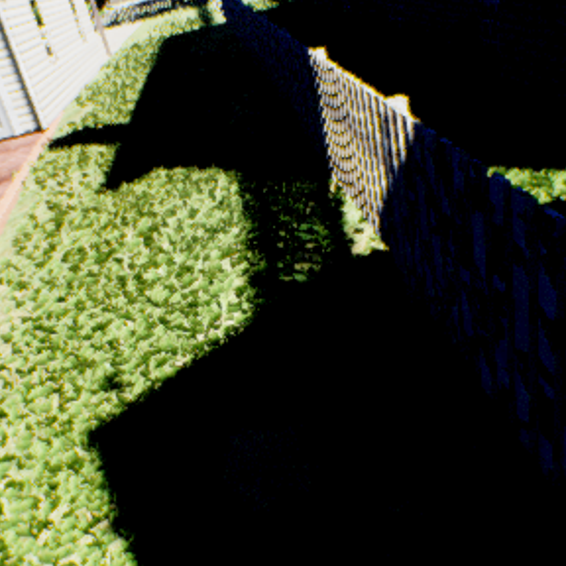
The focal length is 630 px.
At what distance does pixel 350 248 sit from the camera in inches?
224

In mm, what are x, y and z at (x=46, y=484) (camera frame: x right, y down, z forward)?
(-1554, 1321, 3914)

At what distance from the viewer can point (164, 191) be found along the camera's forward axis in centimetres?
784

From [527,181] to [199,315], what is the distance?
122 inches

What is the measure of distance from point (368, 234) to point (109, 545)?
3.50m

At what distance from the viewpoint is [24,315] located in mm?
5952

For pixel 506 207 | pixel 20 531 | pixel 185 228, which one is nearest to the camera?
pixel 506 207

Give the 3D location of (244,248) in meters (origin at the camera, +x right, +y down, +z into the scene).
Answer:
(-0.39, -0.31, 6.02)

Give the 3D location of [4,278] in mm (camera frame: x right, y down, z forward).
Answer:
(-3078, -41, 6706)

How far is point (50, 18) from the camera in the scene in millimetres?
16237

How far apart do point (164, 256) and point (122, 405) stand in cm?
209

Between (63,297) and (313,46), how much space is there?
997 cm

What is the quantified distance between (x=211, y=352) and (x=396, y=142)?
2.05 m

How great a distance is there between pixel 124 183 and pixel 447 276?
5631 mm

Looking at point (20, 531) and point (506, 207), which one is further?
point (20, 531)

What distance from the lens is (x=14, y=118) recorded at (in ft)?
44.5

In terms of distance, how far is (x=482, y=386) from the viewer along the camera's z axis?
338 cm

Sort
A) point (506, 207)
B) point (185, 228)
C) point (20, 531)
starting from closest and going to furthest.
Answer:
point (506, 207)
point (20, 531)
point (185, 228)

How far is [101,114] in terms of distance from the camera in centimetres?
1305

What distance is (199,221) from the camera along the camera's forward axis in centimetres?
679

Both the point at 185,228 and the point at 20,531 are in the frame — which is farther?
the point at 185,228

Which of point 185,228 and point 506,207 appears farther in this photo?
point 185,228

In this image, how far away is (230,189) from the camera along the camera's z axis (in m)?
7.38
